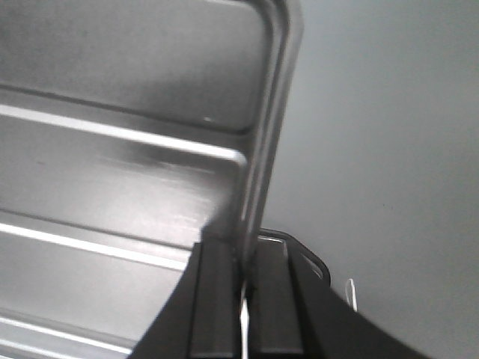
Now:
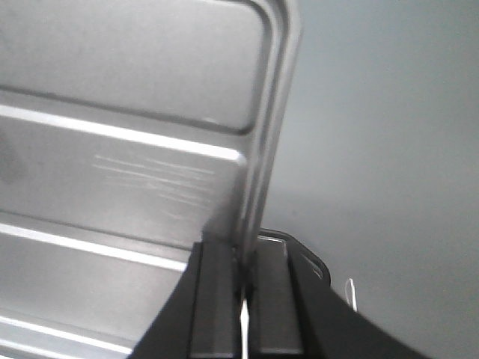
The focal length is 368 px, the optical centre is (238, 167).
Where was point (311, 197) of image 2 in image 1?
[311, 197]
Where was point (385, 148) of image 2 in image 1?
[386, 148]
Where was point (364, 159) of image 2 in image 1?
[365, 159]
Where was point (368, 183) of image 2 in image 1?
[368, 183]
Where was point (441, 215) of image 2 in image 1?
[442, 215]
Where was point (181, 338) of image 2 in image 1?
on the gripper
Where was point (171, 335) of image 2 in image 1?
on the gripper
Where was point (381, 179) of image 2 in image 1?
[381, 180]
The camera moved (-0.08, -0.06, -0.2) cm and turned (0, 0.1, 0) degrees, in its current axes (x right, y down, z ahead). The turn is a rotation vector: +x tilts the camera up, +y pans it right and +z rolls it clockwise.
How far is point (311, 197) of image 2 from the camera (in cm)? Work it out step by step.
Match in image 1: (311, 197)
Lens distortion: small
With the camera's turn undone = (311, 197) rotated by (0, -0.1, 0) degrees = (310, 197)
Parallax in x = 310 − 311 = -1 px, too small to triangulate
Depth by eye ≈ 94.0 cm
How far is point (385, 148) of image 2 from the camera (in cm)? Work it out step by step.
Match in image 1: (386, 148)
Lens distortion: small
With the camera's turn undone = (386, 148) rotated by (0, -0.1, 0) degrees = (385, 148)
Parallax in x = 385 − 385 = 0 px, too small to triangulate
Depth by eye ≈ 89.7 cm
